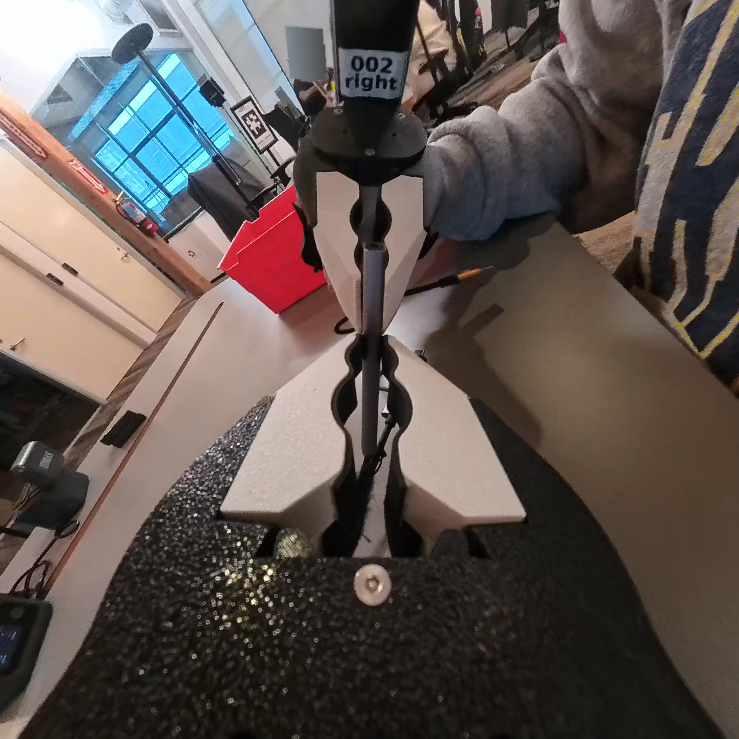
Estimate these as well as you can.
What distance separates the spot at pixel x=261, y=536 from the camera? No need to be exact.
about 0.06 m
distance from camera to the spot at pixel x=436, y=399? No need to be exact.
about 0.09 m
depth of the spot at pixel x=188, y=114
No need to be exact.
about 2.82 m
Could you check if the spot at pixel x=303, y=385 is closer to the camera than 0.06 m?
no
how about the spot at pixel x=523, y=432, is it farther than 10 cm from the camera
yes
